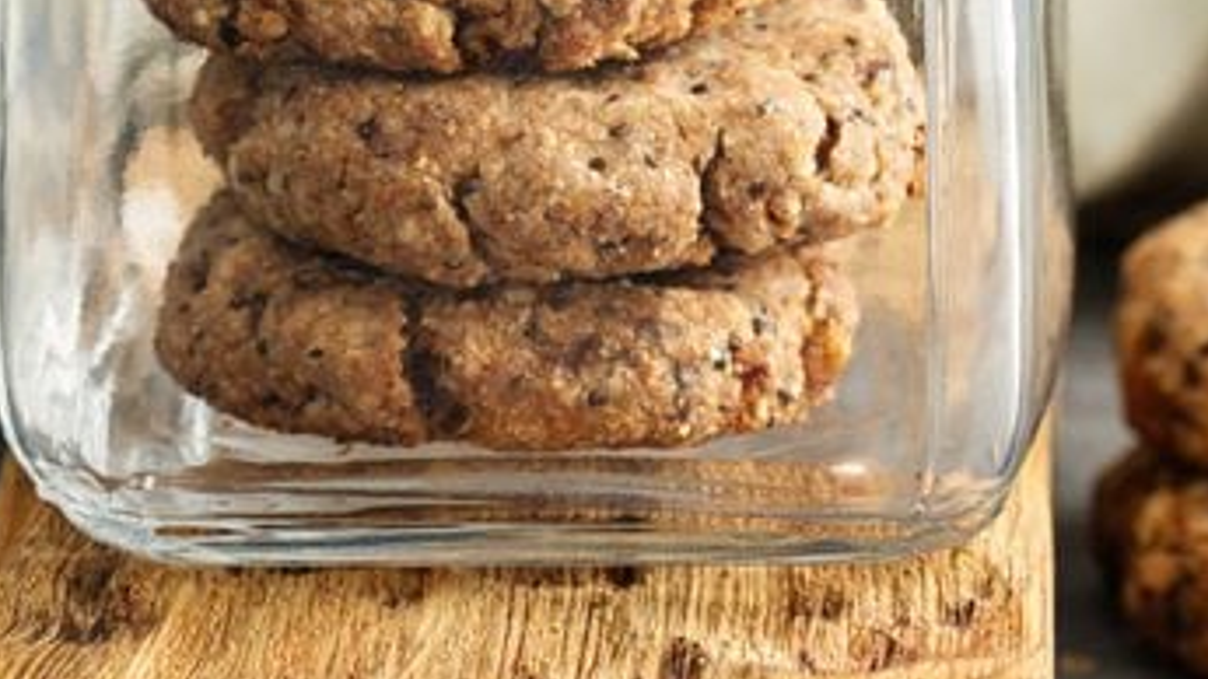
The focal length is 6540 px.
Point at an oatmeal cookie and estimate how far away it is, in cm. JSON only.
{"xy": [586, 152], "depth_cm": 60.7}
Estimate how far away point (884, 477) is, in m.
0.640
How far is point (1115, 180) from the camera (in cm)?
78.2
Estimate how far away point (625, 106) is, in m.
0.610
